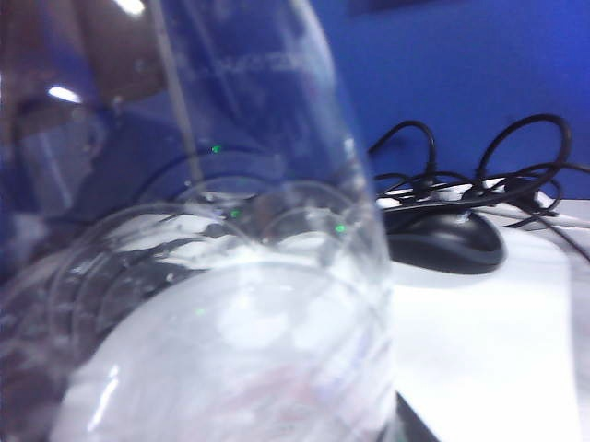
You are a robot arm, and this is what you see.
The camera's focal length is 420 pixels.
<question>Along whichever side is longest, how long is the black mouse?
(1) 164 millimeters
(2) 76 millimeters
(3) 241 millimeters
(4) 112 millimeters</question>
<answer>2</answer>
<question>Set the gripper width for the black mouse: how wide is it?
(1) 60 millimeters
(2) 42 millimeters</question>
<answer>2</answer>
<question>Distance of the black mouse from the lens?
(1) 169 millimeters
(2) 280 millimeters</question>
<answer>2</answer>
